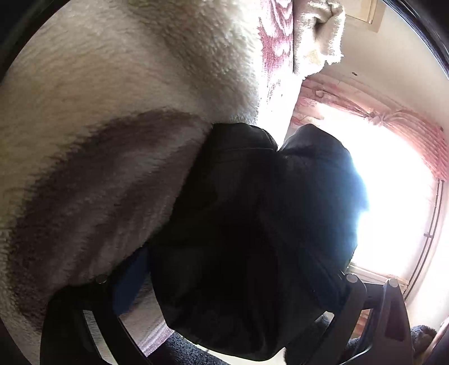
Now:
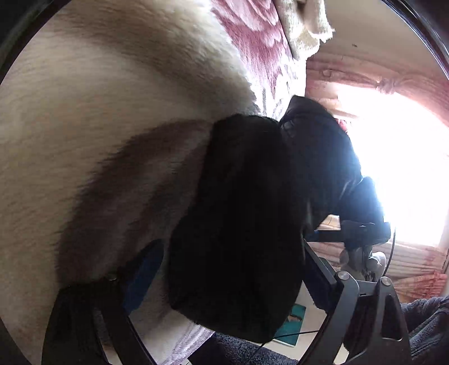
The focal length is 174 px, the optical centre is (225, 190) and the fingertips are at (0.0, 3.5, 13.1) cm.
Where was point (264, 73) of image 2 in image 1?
[265, 81]
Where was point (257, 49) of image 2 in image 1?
[266, 55]
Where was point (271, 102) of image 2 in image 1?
[264, 115]
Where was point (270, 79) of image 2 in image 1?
[269, 88]
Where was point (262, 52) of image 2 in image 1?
[269, 59]
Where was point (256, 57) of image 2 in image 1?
[262, 62]
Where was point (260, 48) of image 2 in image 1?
[269, 55]
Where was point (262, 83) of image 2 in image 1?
[261, 90]
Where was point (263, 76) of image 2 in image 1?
[263, 83]
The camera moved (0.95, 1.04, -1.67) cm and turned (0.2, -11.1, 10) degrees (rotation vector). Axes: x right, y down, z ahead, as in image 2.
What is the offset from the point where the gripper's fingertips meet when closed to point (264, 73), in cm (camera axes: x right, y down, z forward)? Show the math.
In image 1: (265, 81)
Lens distortion: too large to triangulate
Estimated depth: about 21.4 cm
Right of the camera: about 5.8 cm
Down from the camera: about -17.6 cm
From the fingertips = (right, down, depth) - fingertips = (5.8, -17.6, 21.4) - (0.0, 3.5, 13.1) = (5.8, -21.1, 8.3) cm
Between the fingers? no
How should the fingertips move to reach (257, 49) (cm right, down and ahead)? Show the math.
In image 1: (266, 55)
Lens distortion: too large to triangulate
Estimated depth: about 18.1 cm
Right of the camera: about 4.4 cm
Down from the camera: about -19.9 cm
From the fingertips = (right, down, depth) - fingertips = (4.4, -19.9, 18.1) - (0.0, 3.5, 13.1) = (4.4, -23.4, 5.0) cm
Between the fingers? no
